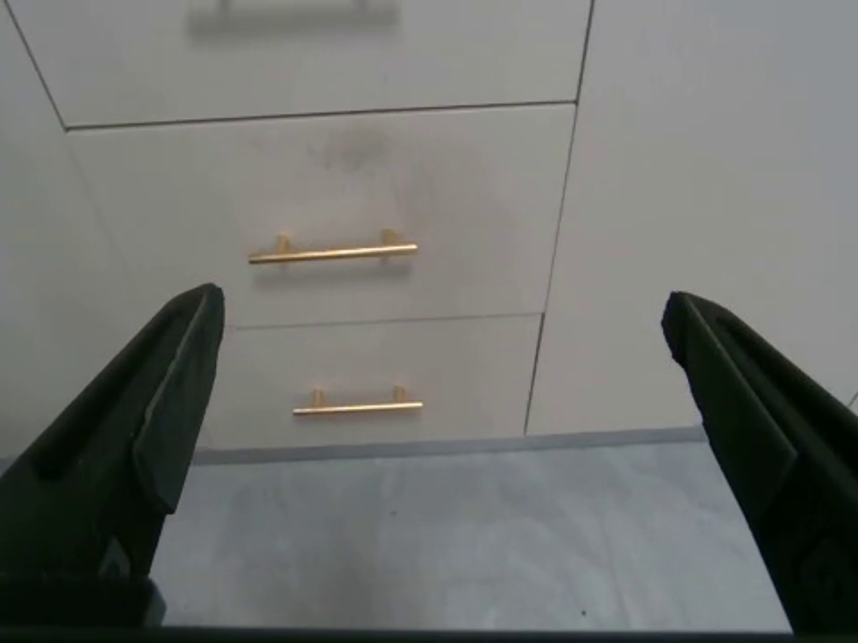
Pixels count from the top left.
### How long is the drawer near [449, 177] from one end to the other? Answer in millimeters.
414 mm.

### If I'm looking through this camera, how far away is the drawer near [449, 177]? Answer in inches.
20.1 in.

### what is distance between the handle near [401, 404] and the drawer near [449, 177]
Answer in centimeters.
31.2 cm.

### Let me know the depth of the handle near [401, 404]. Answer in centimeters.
72.0 cm.

